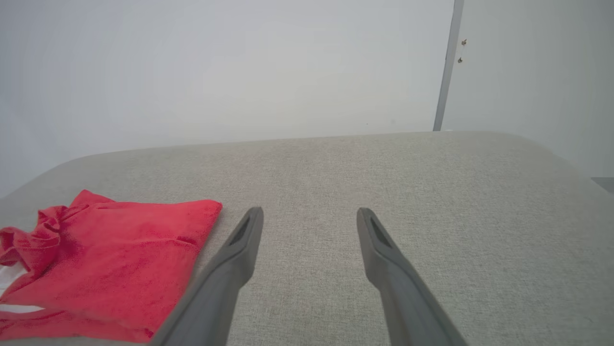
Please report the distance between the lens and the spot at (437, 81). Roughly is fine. About 0.54 m.
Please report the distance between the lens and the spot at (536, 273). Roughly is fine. About 0.19 m.
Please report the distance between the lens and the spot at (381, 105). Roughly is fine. About 0.58 m.
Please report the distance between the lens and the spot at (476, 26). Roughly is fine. About 0.49 m.
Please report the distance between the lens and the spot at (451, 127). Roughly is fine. About 0.61 m.
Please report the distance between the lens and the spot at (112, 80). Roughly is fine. About 0.64 m.
